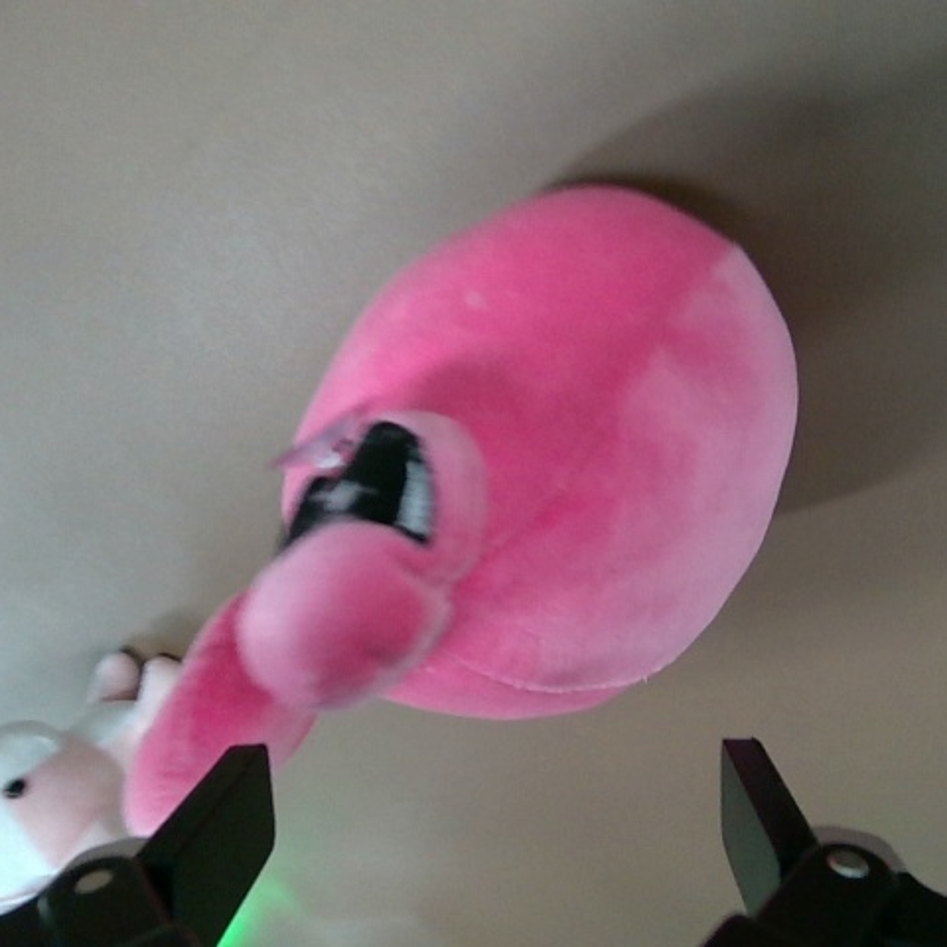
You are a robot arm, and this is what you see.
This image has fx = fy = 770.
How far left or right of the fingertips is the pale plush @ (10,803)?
left by 30.9 cm
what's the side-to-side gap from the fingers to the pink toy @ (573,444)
right by 1.6 cm
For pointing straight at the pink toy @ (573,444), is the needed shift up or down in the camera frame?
up
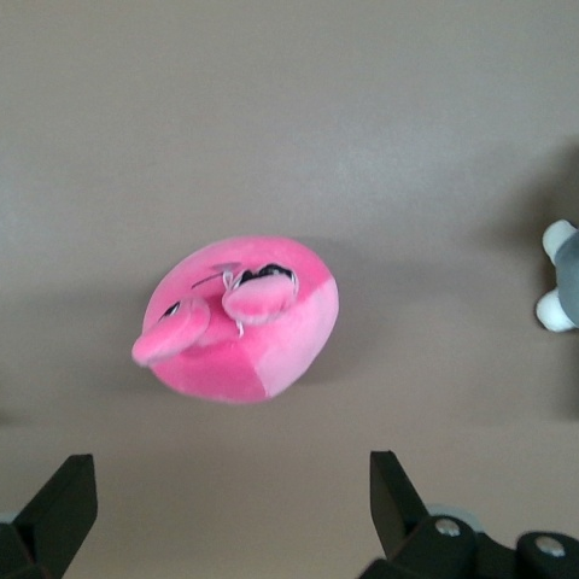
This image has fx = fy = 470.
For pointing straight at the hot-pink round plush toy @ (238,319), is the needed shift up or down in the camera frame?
up
